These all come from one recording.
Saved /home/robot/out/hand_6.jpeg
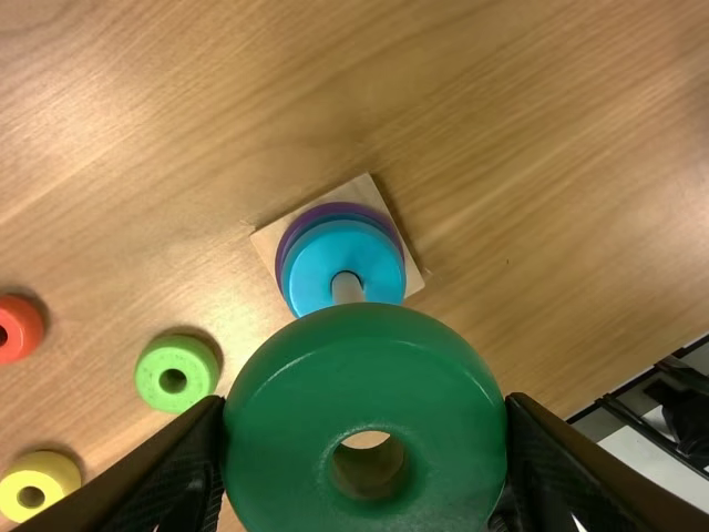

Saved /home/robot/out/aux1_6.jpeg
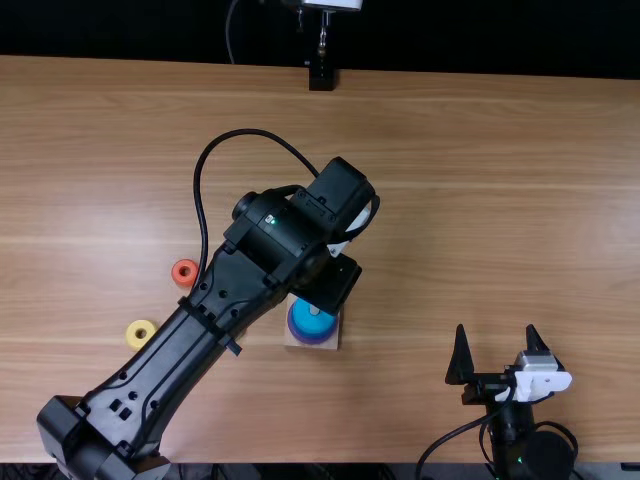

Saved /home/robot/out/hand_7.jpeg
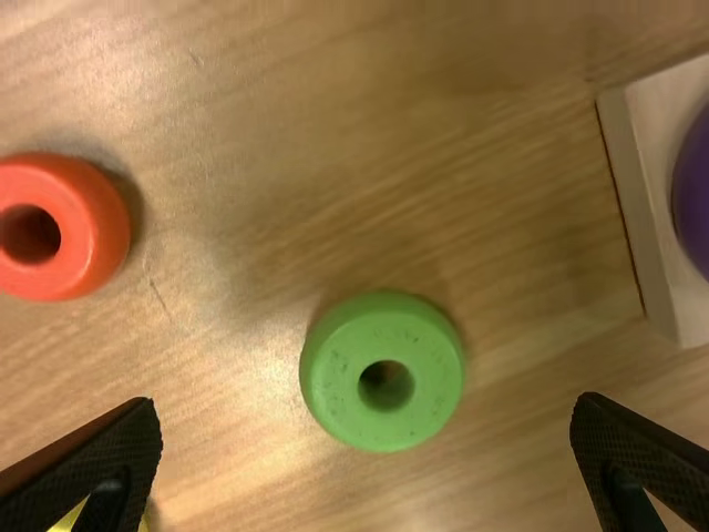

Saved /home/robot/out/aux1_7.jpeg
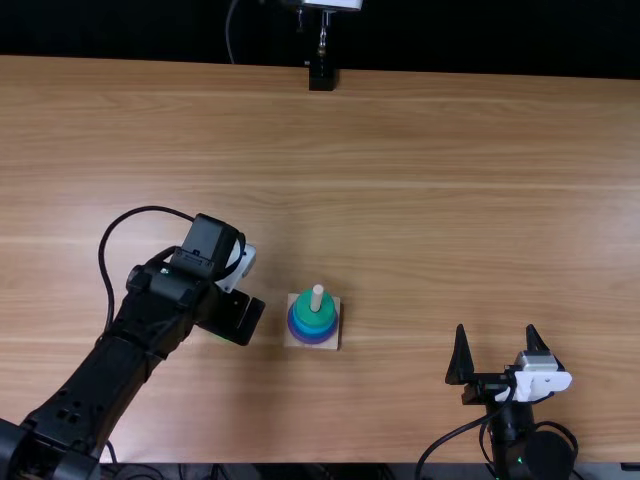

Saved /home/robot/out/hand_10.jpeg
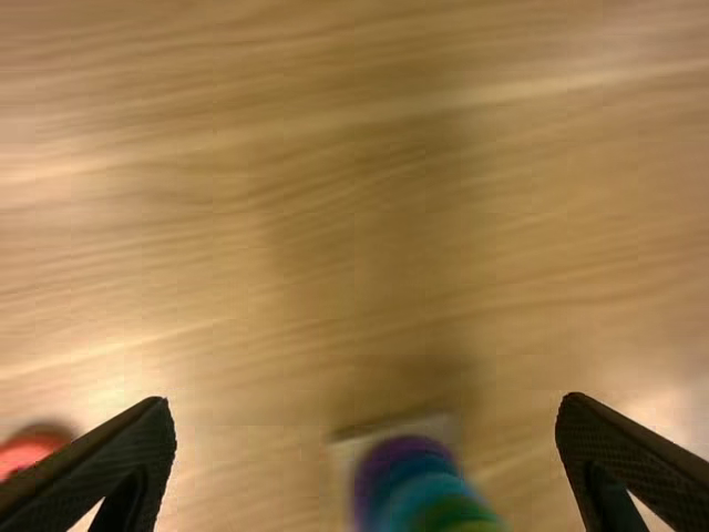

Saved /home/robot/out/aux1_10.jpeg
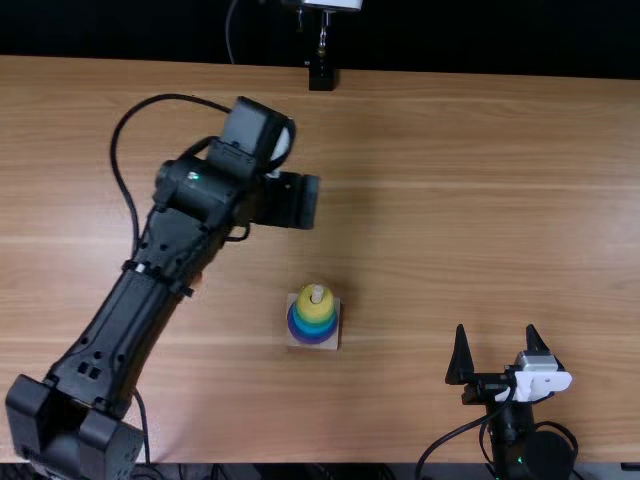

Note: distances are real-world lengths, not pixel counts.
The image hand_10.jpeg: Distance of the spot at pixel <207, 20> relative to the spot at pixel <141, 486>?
279mm

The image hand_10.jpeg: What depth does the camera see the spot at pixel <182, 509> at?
Its depth is about 265mm.

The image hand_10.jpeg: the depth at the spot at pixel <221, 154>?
Depth: 272mm.

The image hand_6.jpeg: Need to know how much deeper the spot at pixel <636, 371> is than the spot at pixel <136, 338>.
Close to 47mm.

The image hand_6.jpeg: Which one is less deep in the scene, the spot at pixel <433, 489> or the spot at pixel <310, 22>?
Should be the spot at pixel <433, 489>.

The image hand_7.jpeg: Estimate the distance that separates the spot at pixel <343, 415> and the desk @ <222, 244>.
I'd say 67mm.

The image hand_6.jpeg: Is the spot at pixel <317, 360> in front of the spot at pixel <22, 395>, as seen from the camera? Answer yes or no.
yes

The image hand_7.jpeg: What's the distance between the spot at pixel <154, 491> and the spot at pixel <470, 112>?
Around 174mm, point to point.

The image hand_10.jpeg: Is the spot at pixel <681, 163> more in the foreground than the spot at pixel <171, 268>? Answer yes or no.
no

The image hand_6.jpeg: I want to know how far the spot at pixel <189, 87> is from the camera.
Close to 261mm.

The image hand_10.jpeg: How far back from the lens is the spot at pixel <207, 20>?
270mm, roughly.

